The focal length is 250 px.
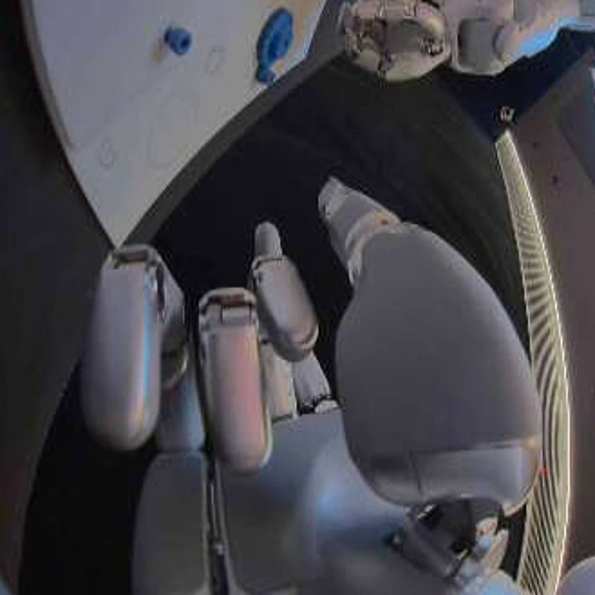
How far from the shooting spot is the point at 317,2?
0.823 ft

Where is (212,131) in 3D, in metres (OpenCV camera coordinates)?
(-0.106, -0.153, 0.253)

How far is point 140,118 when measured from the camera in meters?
0.141

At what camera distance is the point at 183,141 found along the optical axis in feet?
0.697

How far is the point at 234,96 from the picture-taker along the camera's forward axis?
0.808 ft

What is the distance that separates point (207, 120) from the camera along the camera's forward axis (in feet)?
0.745

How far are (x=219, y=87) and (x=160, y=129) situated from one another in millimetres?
81

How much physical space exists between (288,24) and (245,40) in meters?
0.068

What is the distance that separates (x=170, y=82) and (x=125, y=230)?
116 millimetres

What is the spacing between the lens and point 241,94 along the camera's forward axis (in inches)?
10.16

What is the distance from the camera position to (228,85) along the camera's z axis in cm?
22.1

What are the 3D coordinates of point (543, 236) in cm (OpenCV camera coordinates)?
(204.2, -37.1, 130.8)

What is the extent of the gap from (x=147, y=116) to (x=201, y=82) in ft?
0.206

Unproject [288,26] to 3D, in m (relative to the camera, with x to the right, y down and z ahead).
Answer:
(-0.022, -0.253, 0.214)

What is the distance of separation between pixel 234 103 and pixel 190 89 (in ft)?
0.318

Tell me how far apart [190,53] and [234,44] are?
0.198 ft

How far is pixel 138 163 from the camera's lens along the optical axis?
6.62 inches

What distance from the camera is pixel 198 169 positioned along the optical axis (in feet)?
1.016
